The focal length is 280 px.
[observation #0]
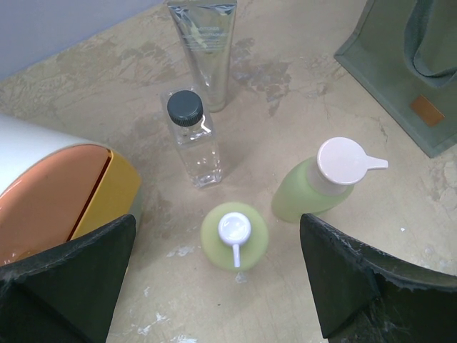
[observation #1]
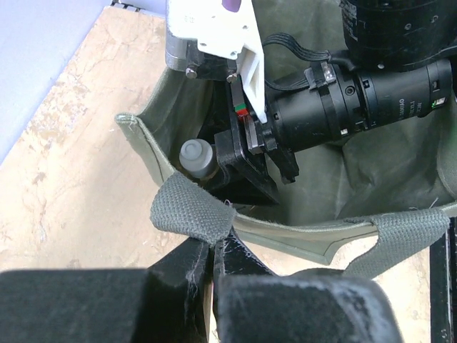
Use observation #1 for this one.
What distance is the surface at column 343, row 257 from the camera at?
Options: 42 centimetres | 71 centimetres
42 centimetres
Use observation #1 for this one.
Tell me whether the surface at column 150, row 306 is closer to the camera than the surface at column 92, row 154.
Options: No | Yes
Yes
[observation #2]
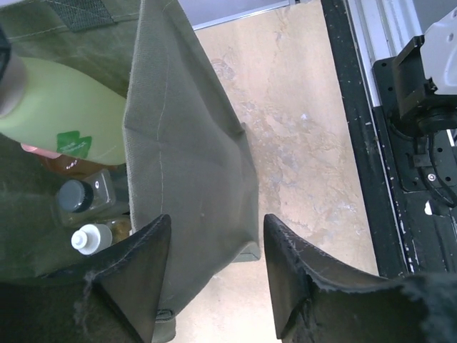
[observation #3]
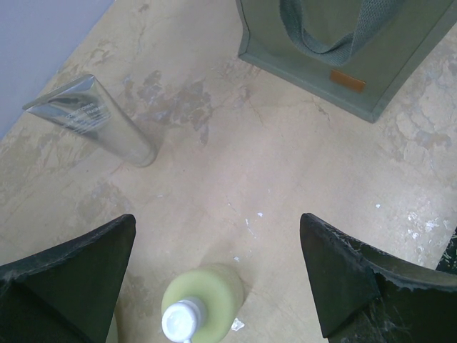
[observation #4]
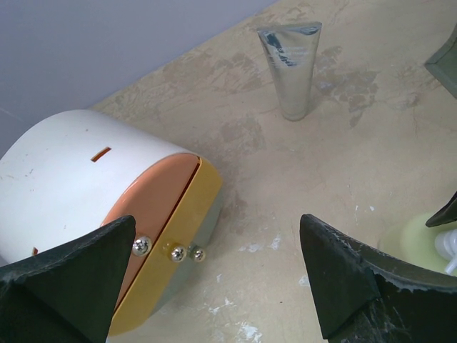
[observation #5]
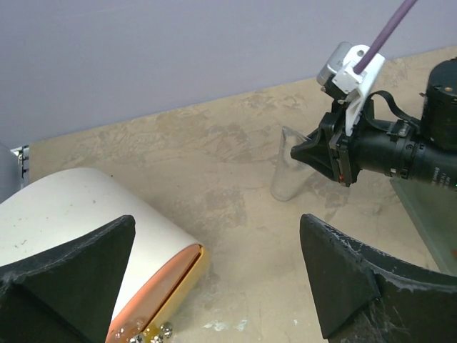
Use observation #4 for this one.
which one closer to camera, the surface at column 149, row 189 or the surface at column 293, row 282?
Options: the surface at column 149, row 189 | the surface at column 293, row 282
the surface at column 149, row 189
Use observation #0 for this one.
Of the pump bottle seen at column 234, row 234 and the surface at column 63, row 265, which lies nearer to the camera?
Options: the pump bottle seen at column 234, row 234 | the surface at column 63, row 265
the surface at column 63, row 265
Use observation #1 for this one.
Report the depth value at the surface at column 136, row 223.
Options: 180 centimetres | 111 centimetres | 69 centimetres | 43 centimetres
43 centimetres
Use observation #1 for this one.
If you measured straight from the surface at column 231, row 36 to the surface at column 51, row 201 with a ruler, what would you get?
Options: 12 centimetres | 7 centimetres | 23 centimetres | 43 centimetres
43 centimetres
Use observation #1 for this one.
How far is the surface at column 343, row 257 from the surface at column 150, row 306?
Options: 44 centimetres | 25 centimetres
44 centimetres
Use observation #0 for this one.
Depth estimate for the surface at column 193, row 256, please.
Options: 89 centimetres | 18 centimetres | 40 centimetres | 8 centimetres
40 centimetres
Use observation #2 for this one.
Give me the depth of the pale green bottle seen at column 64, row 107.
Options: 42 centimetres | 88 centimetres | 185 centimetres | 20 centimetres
20 centimetres
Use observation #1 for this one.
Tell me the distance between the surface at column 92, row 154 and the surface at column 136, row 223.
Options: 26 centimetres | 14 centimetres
14 centimetres
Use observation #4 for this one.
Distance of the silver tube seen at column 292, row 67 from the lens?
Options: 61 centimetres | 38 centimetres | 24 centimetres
38 centimetres
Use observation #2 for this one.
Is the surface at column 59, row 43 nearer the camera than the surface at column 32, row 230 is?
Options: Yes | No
Yes
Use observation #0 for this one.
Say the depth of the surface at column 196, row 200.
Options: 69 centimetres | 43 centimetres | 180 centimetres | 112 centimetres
43 centimetres
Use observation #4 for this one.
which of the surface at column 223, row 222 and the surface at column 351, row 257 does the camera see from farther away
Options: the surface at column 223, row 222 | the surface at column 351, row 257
the surface at column 223, row 222
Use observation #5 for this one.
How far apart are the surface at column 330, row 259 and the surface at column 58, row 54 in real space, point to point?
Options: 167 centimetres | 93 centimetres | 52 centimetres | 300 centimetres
52 centimetres
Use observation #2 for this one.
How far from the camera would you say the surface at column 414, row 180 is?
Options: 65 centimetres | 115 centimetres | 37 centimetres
37 centimetres
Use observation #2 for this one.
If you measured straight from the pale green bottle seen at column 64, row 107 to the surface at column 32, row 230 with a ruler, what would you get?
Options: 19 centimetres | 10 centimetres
19 centimetres
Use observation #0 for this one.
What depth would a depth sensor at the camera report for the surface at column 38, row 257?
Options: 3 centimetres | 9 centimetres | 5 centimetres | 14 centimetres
9 centimetres
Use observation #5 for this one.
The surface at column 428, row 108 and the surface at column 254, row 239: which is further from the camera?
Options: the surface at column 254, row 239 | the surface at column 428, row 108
the surface at column 254, row 239
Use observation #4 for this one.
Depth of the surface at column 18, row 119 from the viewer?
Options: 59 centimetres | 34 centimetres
59 centimetres
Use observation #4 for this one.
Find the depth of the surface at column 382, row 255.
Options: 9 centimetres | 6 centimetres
9 centimetres
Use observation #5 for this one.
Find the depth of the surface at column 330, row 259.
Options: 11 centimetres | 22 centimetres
11 centimetres
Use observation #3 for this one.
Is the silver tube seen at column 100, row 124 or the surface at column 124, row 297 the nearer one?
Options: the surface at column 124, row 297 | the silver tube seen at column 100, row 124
the silver tube seen at column 100, row 124
